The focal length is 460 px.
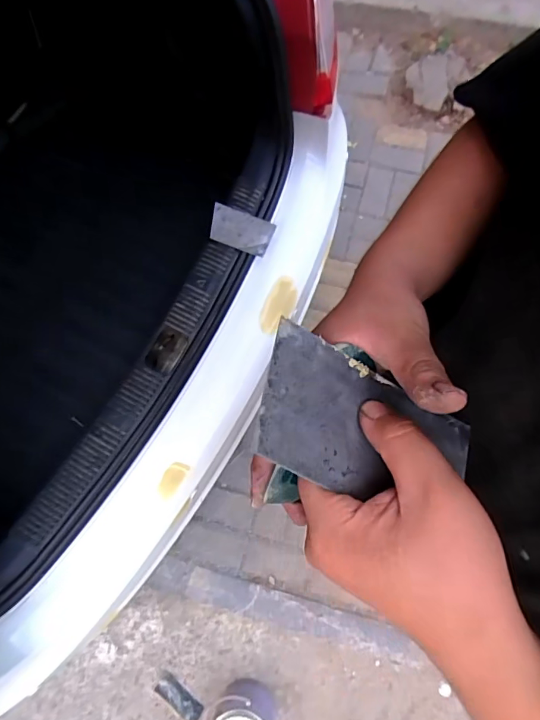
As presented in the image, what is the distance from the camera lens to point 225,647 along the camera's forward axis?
1325mm

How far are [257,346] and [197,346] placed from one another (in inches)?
5.63

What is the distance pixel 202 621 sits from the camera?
4.425 feet

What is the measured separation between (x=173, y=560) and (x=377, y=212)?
1.311 meters

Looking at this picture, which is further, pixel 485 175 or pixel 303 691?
pixel 303 691

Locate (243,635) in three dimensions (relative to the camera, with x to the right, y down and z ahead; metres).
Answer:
(-0.070, 0.743, 1.324)

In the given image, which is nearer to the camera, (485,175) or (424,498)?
(424,498)

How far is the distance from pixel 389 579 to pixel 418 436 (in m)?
0.067

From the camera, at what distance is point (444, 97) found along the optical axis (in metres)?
1.578

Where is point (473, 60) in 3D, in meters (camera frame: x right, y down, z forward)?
(0.810, -1.192, 1.714)

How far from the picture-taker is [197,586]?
1363 mm

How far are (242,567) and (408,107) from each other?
1.629m

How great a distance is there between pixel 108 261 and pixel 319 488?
948 mm

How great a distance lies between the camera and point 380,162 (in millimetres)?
1584

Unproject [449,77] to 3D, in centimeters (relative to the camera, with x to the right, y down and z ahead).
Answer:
(66.1, -103.9, 158.9)

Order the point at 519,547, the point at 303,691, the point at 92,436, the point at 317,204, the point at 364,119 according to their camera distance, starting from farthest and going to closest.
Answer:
the point at 364,119 > the point at 303,691 > the point at 317,204 > the point at 92,436 > the point at 519,547

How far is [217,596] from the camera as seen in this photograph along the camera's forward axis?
1352 mm

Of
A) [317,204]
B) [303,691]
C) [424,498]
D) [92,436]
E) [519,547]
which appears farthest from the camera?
[303,691]

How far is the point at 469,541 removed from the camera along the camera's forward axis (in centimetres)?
21.6

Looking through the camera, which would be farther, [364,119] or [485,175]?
[364,119]

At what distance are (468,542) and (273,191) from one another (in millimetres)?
797

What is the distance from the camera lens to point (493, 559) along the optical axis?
220mm

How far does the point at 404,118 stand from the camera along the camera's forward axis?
5.258 feet
